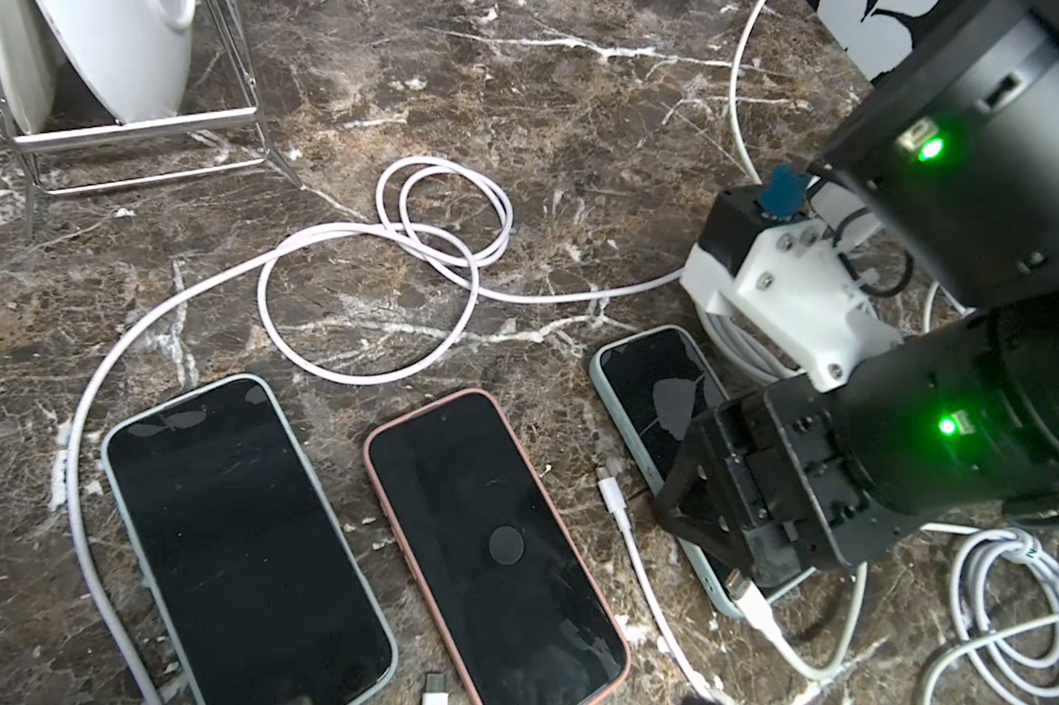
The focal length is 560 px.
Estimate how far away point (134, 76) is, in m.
0.253
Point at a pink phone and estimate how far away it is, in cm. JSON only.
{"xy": [492, 569], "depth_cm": 26.0}
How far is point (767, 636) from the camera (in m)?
0.284
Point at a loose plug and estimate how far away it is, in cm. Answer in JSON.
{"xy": [435, 703], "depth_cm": 23.7}
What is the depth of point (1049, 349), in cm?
14.3
